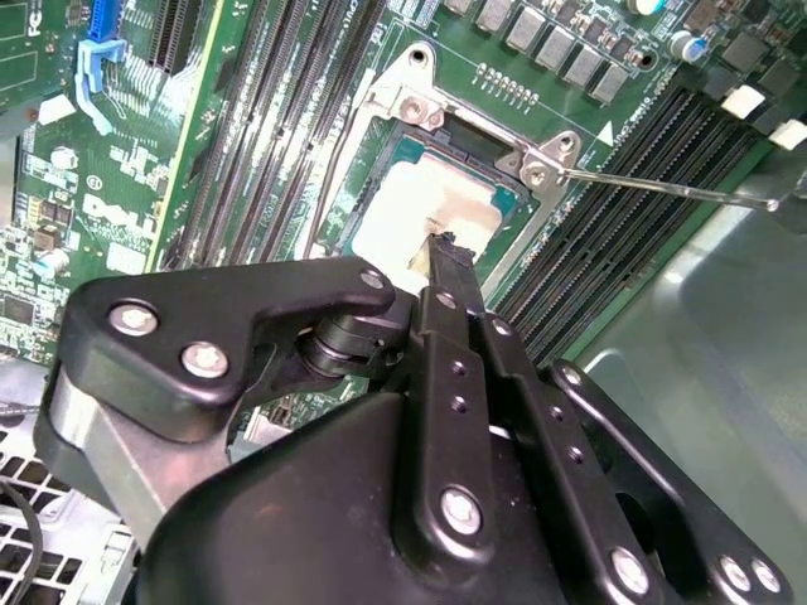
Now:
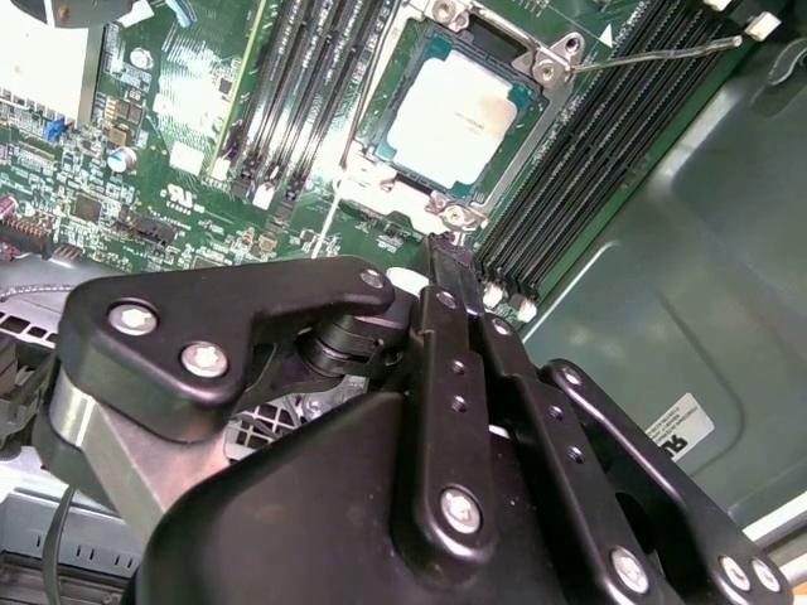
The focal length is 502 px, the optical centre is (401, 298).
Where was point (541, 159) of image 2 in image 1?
[531, 262]
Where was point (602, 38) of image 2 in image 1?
[600, 136]
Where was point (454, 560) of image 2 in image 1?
on the gripper
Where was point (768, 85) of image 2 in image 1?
[794, 195]
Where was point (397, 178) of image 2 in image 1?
hidden
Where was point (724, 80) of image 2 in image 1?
[744, 177]
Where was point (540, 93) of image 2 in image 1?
[529, 196]
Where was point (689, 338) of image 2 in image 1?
hidden
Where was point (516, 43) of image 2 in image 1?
[500, 142]
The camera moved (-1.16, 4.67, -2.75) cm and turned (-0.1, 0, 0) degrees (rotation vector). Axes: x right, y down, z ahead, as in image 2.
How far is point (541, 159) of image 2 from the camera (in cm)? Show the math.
In image 1: (531, 262)
Lens distortion: small
Without the rotation = (531, 262) rotated by (0.1, 0, 0) degrees = (531, 261)
Parallax in y = 261 - 159 = 102 px
Pixels from centre = 261 - 298 = -37 px
Depth = (focal length * move down - pixels from centre * move ahead) / parallax = (502 * 4.67 - (-37) * (-2.75)) / 102 = (2344.34 - 101.75) / 102 = 2242.59 / 102 = 22.0 cm
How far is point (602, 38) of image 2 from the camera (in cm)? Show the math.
In image 1: (600, 136)
Lens distortion: small
Without the rotation = (600, 136) rotated by (0.1, 0, 0) degrees = (600, 135)
Parallax in y = 135 - 38 = 97 px
Pixels from centre = 135 - 298 = -163 px
Depth = (focal length * move down - pixels from centre * move ahead) / parallax = (502 * 4.67 - (-163) * (-2.75)) / 97 = (2344.34 - 448.25) / 97 = 1896.09 / 97 = 19.5 cm
